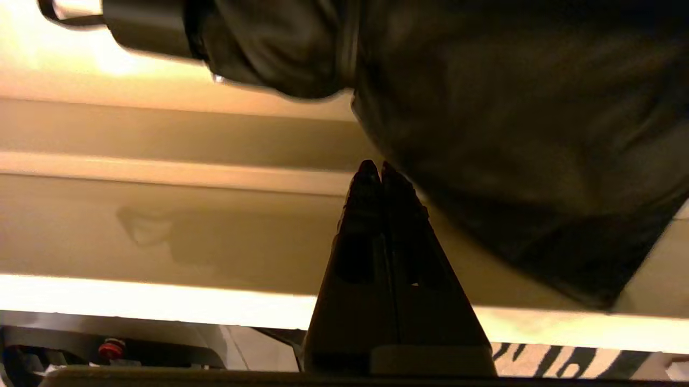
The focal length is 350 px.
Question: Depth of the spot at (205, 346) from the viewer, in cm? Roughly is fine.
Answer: Roughly 49 cm

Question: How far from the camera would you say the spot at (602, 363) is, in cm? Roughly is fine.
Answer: Roughly 77 cm

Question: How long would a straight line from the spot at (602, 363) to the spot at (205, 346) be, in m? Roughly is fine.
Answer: Roughly 0.83 m

